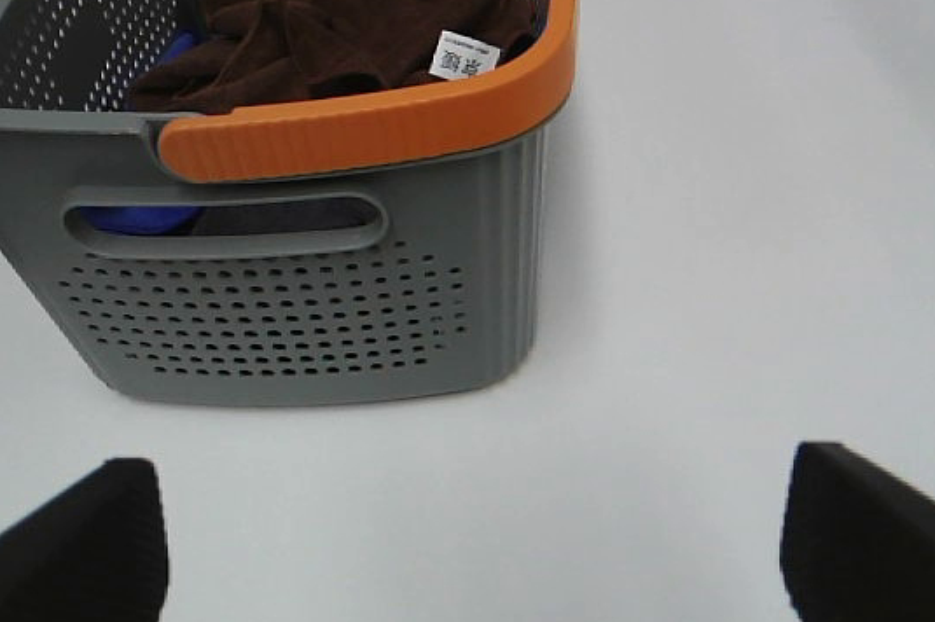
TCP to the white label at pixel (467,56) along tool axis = 39.4 centimeters
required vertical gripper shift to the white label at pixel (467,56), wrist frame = up by 2.1 centimeters
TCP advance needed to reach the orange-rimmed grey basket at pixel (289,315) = 24.5 centimeters
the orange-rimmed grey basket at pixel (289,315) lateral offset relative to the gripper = left by 7.5 centimeters
